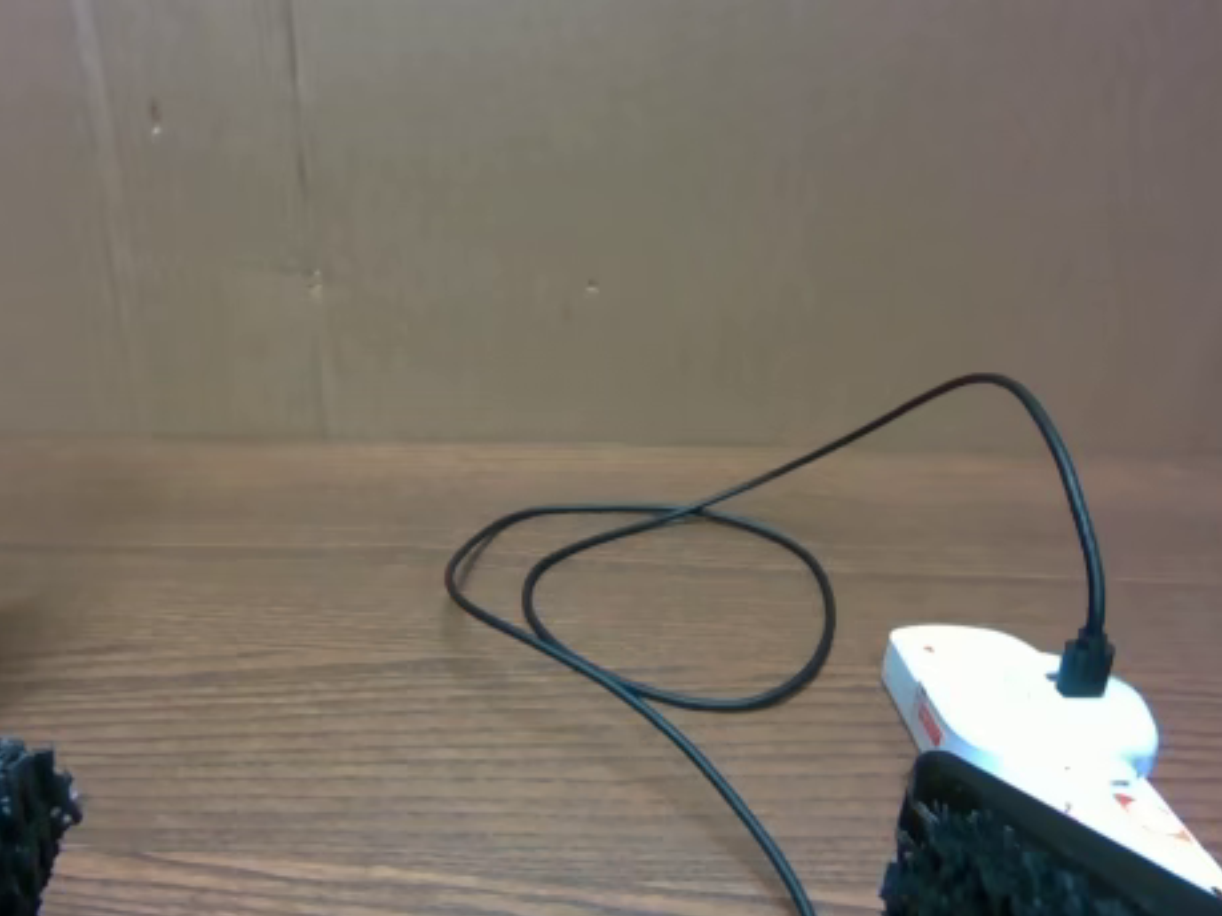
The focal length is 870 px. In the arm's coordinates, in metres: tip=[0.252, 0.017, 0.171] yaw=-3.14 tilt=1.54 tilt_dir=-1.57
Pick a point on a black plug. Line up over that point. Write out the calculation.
Black plug: pixel (1087, 661)
Going straight down, the gripper lands: below the picture
Offset right in the picture ~ 0.202 m
Offset up in the picture ~ 0.165 m
Picture right, in the arm's axes = (cos(yaw), sin(yaw)) = (cos(-3.14), sin(-3.14)) = (-1.000, -0.002)
Picture up, in the arm's axes = (-sin(yaw), cos(yaw)) = (0.002, -1.000)
Move = offset right * picture right + offset up * picture up = 0.202 * (-1.000, -0.002) + 0.165 * (0.002, -1.000) = (-0.202, -0.165) m
Target = tip + move = (0.252, 0.017) + (-0.202, -0.165) = (0.050, -0.148) m
Distance to move = sqrt((-0.202)**2 + (-0.165)**2) = 0.261 m
Lined up to begin with (within 0.02 m)? 0.261 >= 0.02, so no
